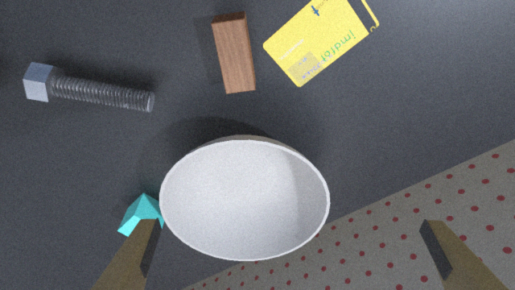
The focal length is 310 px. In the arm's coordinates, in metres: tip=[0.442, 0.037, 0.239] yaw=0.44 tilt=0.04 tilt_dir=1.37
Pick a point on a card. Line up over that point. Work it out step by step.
Card: pixel (319, 36)
Spot straight below the gripper: (268, 47)
Gap right in the picture ≈ 0.044 m
Gap up in the picture ≈ 0.008 m
Picture right, in the arm's axes = (cos(yaw), sin(yaw)) = (cos(0.44), sin(0.44)) = (0.905, 0.426)
Picture up, in the arm's axes = (-sin(yaw), cos(yaw)) = (-0.426, 0.905)
Move = gap right × picture right + gap up × picture up = 0.044 × (0.905, 0.426) + 0.008 × (-0.426, 0.905) = (0.036, 0.026) m
New position = tip + move = (0.442, 0.037) + (0.036, 0.026) = (0.478, 0.063) m
Length of the move = √(0.036² + 0.026²) = 0.044 m
Lined up already (within 0.02 m)? 0.044 ≥ 0.02, so no
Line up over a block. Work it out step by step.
Block: pixel (234, 51)
Spot straight below the gripper: (268, 47)
Gap right in the picture ≈ -0.029 m
Gap up in the picture ≈ 0.005 m
Picture right, in the arm's axes = (cos(yaw), sin(yaw)) = (cos(0.44), sin(0.44)) = (0.905, 0.426)
Picture up, in the arm's axes = (-sin(yaw), cos(yaw)) = (-0.426, 0.905)
Move = gap right × picture right + gap up × picture up = -0.029 × (0.905, 0.426) + 0.005 × (-0.426, 0.905) = (-0.028, -0.008) m
New position = tip + move = (0.442, 0.037) + (-0.028, -0.008) = (0.414, 0.029) m
Length of the move = √((-0.028)² + (-0.008)²) = 0.029 m
Lined up already (within 0.02 m)? 0.029 ≥ 0.02, so no
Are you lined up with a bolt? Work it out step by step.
Bolt: pixel (60, 85)
Spot straight below the gripper: (268, 47)
Gap right in the picture ≈ -0.179 m
Gap up in the picture ≈ -0.024 m
Picture right, in the arm's axes = (cos(yaw), sin(yaw)) = (cos(0.44), sin(0.44)) = (0.905, 0.426)
Picture up, in the arm's axes = (-sin(yaw), cos(yaw)) = (-0.426, 0.905)
Move = gap right × picture right + gap up × picture up = -0.179 × (0.905, 0.426) + (-0.024) × (-0.426, 0.905) = (-0.152, -0.098) m
New position = tip + move = (0.442, 0.037) + (-0.152, -0.098) = (0.290, -0.061) m
Length of the move = √((-0.152)² + (-0.098)²) = 0.181 m
Lined up (within 0.02 m)? 0.181 ≥ 0.02, so no
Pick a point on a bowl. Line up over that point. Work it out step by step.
Bowl: pixel (245, 198)
Spot straight below the gripper: (268, 47)
Gap right in the picture ≈ -0.026 m
Gap up in the picture ≈ -0.180 m
Picture right, in the arm's axes = (cos(yaw), sin(yaw)) = (cos(0.44), sin(0.44)) = (0.905, 0.426)
Picture up, in the arm's axes = (-sin(yaw), cos(yaw)) = (-0.426, 0.905)
Move = gap right × picture right + gap up × picture up = -0.026 × (0.905, 0.426) + (-0.180) × (-0.426, 0.905) = (0.053, -0.174) m
New position = tip + move = (0.442, 0.037) + (0.053, -0.174) = (0.495, -0.137) m
Length of the move = √(0.053² + (-0.174)²) = 0.182 m
Lined up already (within 0.02 m)? 0.182 ≥ 0.02, so no
